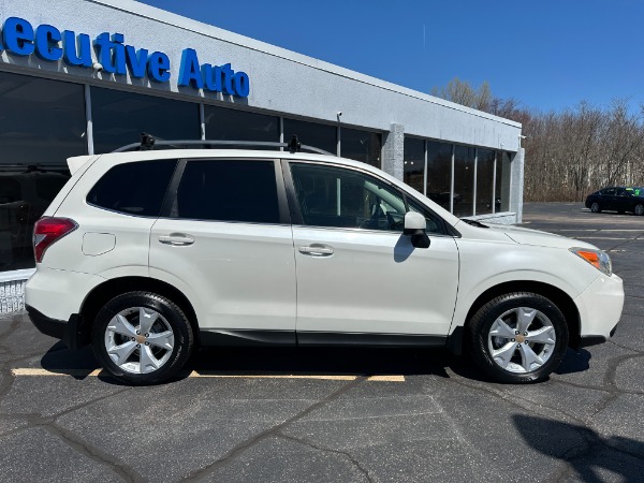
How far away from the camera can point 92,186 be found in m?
3.82

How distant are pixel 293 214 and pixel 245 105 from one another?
5.70 m

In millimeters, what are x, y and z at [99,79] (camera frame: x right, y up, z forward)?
(-3089, 2241, 6680)

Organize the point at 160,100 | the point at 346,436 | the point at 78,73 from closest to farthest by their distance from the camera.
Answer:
the point at 346,436
the point at 78,73
the point at 160,100

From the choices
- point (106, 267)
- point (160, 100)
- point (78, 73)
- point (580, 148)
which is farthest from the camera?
point (580, 148)

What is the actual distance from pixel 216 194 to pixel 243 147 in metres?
0.66

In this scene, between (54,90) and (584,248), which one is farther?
(54,90)

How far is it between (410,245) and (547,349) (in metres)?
1.40

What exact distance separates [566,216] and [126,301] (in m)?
27.1

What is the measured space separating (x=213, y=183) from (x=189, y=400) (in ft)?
5.54

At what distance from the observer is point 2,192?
6301mm

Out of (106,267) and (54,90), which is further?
(54,90)

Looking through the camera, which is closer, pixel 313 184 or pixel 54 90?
pixel 313 184

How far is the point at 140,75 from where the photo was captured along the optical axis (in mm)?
7008

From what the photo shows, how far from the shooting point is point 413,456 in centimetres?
289

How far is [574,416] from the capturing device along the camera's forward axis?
3367 mm

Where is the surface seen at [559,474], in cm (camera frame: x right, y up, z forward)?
(133, -131, 270)

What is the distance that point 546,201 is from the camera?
4588cm

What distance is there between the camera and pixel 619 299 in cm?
381

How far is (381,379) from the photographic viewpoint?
4.03m

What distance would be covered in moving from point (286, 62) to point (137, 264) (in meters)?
6.88

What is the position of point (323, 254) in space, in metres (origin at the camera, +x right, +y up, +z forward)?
(0.01, -0.10, 3.65)

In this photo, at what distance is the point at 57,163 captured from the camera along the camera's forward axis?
674cm
